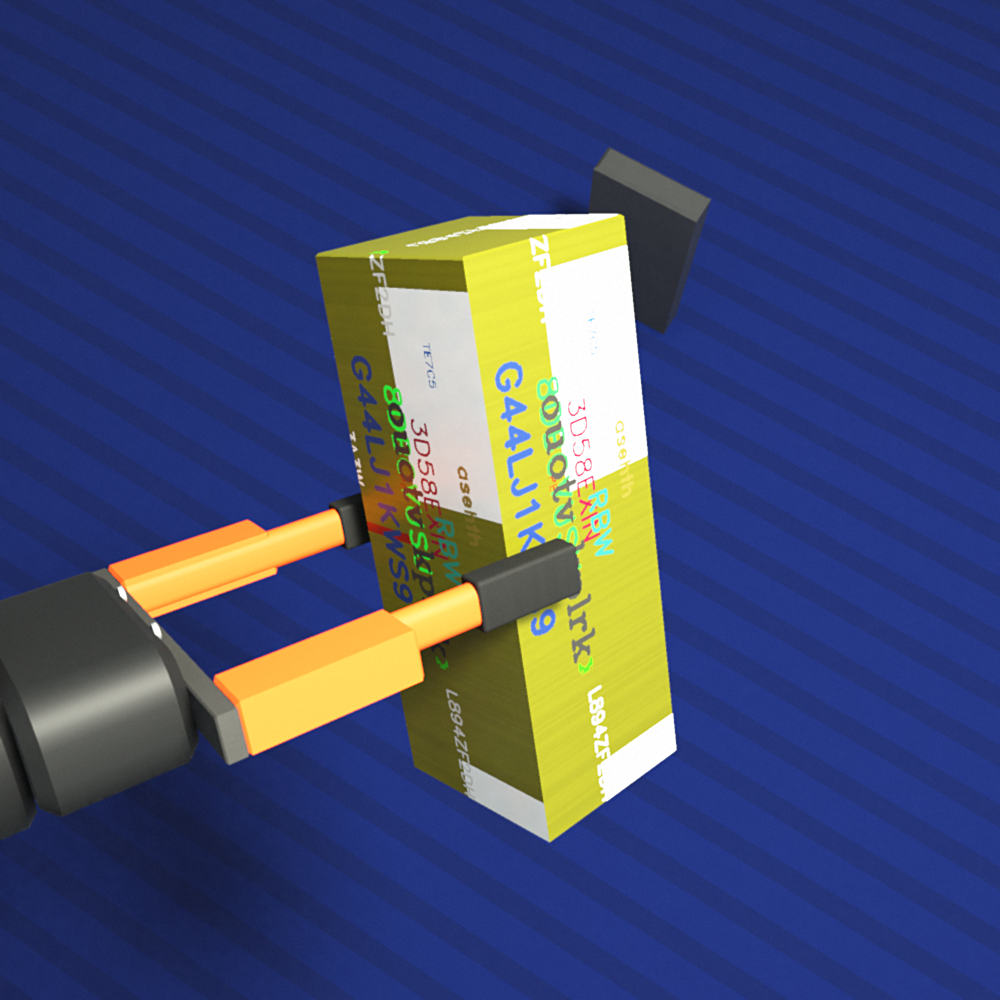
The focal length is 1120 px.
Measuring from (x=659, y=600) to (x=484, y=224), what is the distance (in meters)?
0.138

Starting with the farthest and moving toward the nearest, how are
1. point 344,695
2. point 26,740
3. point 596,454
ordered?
point 596,454, point 344,695, point 26,740

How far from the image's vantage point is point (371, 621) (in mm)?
302

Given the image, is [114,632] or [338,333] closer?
[114,632]

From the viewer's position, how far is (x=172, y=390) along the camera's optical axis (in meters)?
1.398

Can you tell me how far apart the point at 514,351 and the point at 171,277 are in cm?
123.3

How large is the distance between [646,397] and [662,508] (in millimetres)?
145

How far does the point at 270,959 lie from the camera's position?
3.912 ft

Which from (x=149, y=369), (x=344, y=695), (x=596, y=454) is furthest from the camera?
(x=149, y=369)

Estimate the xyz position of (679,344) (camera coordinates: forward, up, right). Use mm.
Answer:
(1412, 196, 226)

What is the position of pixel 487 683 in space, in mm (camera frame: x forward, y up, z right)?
(361, -59, -4)

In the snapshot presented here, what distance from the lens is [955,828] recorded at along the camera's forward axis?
4.030 feet

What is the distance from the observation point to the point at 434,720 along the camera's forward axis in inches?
15.54

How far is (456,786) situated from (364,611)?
92.1 centimetres

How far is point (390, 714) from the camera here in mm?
1272

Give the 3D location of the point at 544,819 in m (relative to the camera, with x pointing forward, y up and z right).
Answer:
(0.363, -0.104, 0.014)

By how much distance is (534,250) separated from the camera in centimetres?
31.6

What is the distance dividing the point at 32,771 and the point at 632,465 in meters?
0.196

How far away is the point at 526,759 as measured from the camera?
35.9 centimetres

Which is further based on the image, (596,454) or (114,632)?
(596,454)

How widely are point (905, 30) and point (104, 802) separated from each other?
1.443m

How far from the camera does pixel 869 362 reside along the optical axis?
4.601ft

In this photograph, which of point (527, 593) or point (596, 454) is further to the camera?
point (596, 454)
